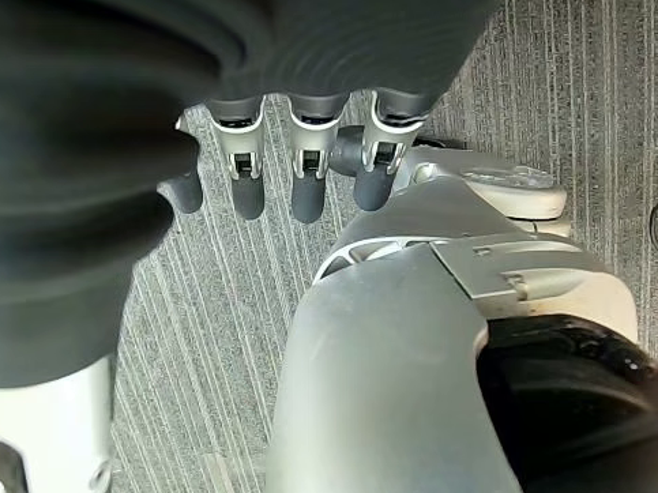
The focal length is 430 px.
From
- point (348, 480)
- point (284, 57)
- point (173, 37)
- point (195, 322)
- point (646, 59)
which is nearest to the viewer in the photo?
point (173, 37)

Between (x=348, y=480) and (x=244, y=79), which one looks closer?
(x=244, y=79)

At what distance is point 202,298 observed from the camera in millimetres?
722

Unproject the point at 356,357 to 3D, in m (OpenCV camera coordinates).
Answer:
(0.009, 0.037, 0.140)

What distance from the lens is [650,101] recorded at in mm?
624

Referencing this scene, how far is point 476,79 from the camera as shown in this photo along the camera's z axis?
2.017 ft

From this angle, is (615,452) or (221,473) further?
(221,473)

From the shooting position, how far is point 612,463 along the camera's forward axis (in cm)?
12.2

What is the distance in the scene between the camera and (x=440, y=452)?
10.9cm

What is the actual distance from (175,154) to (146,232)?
0.013 meters

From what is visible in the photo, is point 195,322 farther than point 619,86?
Yes

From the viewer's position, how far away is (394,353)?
0.454 feet

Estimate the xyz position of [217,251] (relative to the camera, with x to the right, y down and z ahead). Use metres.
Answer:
(-0.185, 0.009, 0.694)

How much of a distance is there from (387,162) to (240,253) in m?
0.561

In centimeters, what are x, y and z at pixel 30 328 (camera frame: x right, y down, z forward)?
(-4.2, 1.1, 5.4)

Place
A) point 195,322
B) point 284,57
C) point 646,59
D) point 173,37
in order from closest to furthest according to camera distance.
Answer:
point 173,37 → point 284,57 → point 646,59 → point 195,322

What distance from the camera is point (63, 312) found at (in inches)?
2.21

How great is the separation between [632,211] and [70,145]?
77.1 centimetres

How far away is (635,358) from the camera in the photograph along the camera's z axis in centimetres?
15.0

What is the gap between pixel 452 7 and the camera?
0.073 metres

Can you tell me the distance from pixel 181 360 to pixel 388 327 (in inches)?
27.76
